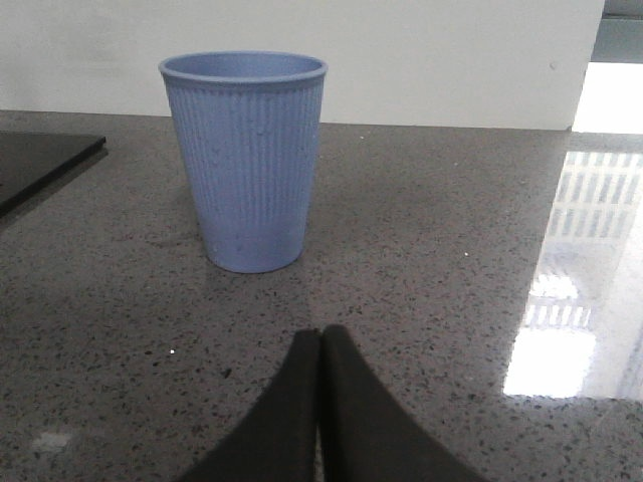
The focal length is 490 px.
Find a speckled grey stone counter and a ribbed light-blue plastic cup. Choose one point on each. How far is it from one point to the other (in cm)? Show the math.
Speckled grey stone counter: at (432, 291), depth ≈ 26.2 cm
Ribbed light-blue plastic cup: at (248, 162), depth ≈ 23.3 cm
Difference across the image ≈ 11.4 cm
Depth difference = 26.2 - 23.3 = 2.9 cm
Total distance = √(difference across the image² + depth difference²) = √(11.4² + 2.9²) = 11.8 cm
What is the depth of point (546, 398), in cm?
19.9
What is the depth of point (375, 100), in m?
0.540
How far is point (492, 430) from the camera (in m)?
0.184
